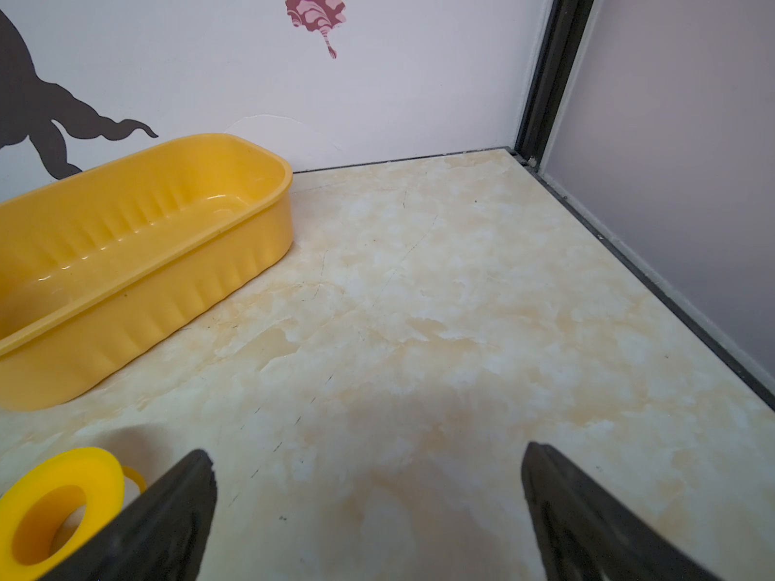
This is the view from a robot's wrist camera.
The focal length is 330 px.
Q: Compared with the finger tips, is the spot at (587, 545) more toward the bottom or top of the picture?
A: bottom
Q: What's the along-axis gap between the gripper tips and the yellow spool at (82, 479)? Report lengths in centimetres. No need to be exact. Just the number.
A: 4
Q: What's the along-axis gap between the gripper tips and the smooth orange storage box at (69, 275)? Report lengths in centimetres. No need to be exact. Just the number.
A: 19
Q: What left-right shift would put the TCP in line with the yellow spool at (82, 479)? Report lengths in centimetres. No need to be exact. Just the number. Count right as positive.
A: -14
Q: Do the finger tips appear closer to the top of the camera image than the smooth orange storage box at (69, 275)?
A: no
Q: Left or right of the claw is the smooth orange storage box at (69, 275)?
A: left
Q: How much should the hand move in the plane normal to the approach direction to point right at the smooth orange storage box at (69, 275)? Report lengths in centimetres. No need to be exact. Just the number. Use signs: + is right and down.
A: [-27, 3]
